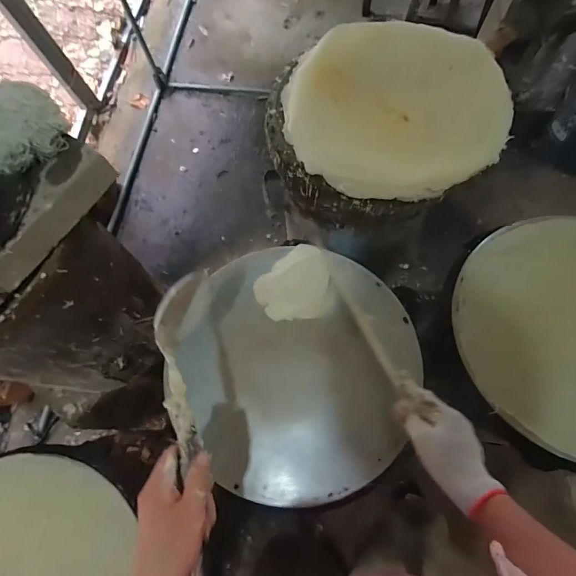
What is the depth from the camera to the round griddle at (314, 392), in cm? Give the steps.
Edge pixels: (287, 246), (287, 508)
True size across the view ≈ 40.5 cm
Size in the image = 508 − 246 = 262 px
Focal length ≈ 380 px
Distance from the camera = focal length × true size / size in the image = 380 × 40.5 / 262 = 58.7 cm
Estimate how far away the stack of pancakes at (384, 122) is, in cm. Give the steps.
Edge pixels: (284, 111), (514, 111)
True size across the view ≈ 39.3 cm
Size in the image = 514 − 284 = 230 px
Distance from the camera = focal length × true size / size in the image = 380 × 39.3 / 230 = 64.9 cm
